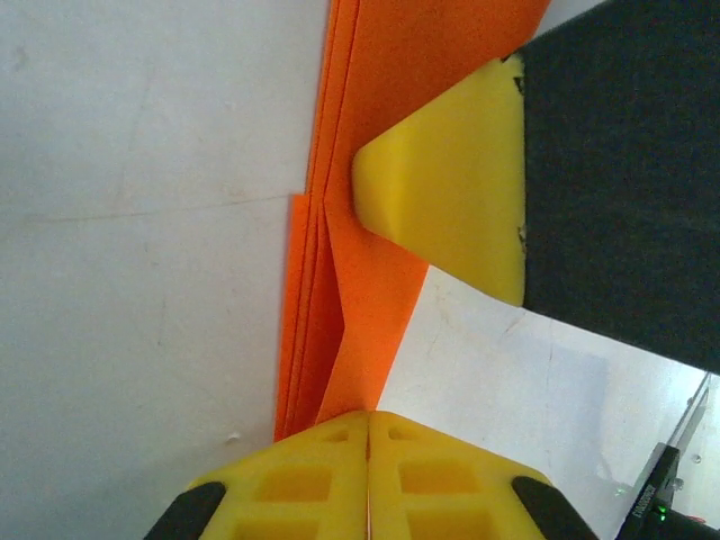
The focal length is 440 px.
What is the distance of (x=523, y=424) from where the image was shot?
17.1cm

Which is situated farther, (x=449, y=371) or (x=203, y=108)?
(x=449, y=371)

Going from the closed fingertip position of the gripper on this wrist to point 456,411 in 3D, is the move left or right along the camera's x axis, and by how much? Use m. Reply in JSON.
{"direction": "right", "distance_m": 0.027}

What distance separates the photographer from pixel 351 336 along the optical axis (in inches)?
3.72

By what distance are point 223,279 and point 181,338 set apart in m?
0.01

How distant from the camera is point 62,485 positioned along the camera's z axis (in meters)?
0.06

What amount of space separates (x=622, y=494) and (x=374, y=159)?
0.36m

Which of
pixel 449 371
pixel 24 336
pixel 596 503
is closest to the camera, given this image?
pixel 24 336

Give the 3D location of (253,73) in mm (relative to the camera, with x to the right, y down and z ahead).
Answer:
(-17, -32, 72)

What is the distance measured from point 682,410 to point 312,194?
527mm

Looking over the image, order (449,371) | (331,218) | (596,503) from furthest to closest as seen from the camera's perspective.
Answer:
(596,503), (449,371), (331,218)

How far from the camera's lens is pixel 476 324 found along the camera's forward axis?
0.438 feet

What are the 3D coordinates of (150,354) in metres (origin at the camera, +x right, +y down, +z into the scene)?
(-0.032, 0.013, 0.067)

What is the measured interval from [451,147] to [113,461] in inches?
2.75

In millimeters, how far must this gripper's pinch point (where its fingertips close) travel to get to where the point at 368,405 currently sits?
9

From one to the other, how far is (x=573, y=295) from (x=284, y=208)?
49 millimetres

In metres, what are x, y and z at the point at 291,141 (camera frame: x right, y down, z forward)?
(-0.012, -0.023, 0.079)

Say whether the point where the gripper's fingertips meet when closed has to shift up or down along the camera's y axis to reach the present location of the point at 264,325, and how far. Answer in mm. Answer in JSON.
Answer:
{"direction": "up", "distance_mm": 25}

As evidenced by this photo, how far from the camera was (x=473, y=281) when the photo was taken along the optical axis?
0.07 m

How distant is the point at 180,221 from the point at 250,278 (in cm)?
1.6

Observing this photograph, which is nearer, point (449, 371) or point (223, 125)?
point (223, 125)

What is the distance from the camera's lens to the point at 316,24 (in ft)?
0.26

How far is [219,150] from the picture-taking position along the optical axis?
7.0 cm

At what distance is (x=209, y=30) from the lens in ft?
0.21

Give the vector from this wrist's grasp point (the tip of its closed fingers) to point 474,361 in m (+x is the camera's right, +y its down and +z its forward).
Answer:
(0.033, -0.006, 0.042)

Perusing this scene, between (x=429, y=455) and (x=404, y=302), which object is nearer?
(x=429, y=455)

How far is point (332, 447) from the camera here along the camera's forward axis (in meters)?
0.07
